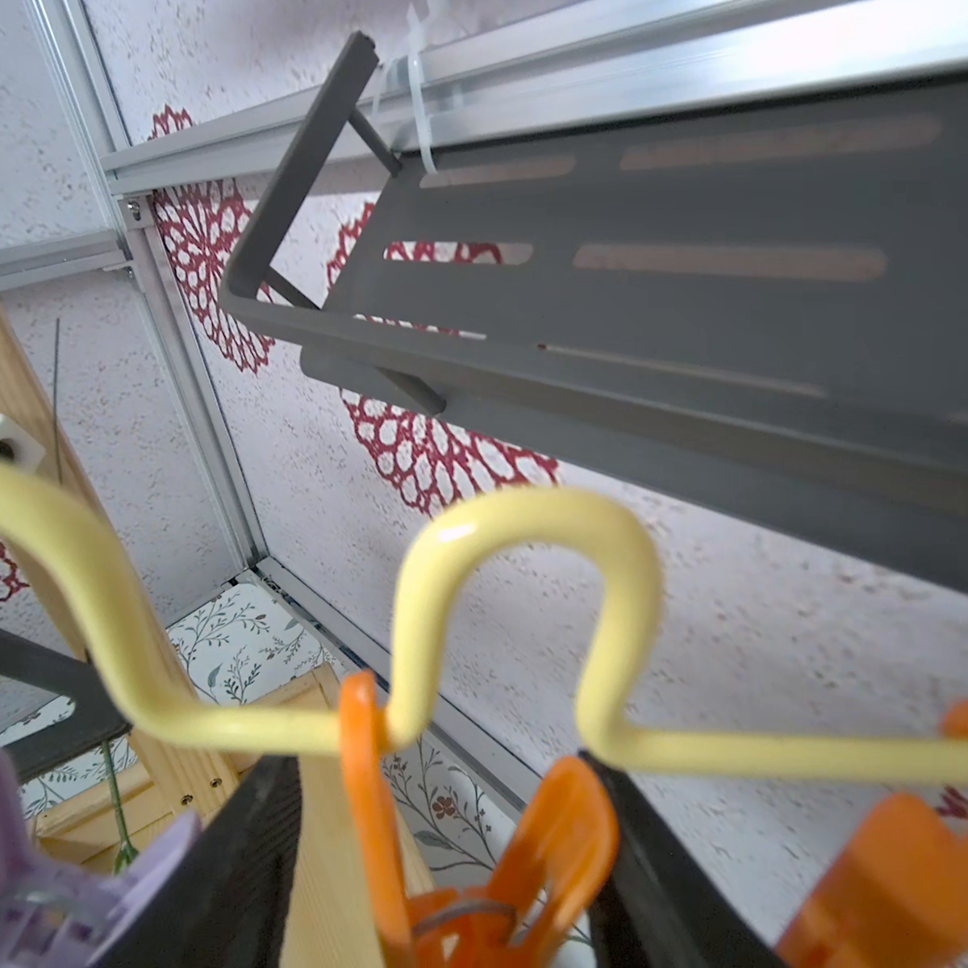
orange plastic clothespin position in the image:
(554, 820)
